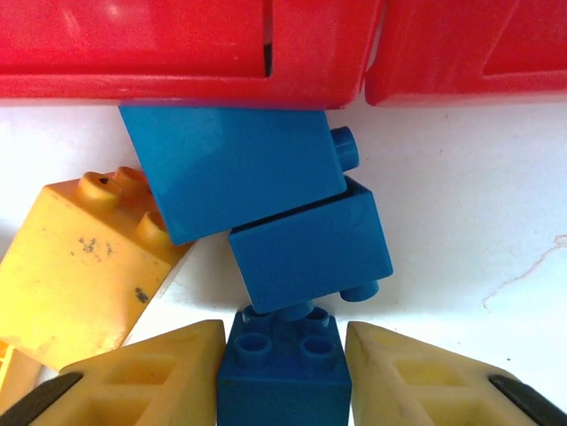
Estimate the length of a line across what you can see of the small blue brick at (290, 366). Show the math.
True span ≈ 3.0 cm
Edges: (221, 366), (346, 366)
Span in the image = 346 - 221 = 125 px
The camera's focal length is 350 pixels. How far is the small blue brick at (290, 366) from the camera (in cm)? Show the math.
Distance = focal length × true span / span in the image = 350 × 3.0 / 125 = 8.4 cm
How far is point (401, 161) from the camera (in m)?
0.10
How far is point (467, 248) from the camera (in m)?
0.10
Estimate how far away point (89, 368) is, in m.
0.07
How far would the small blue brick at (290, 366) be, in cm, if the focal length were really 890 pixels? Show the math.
Distance = focal length × true span / span in the image = 890 × 3.0 / 125 = 21.4 cm
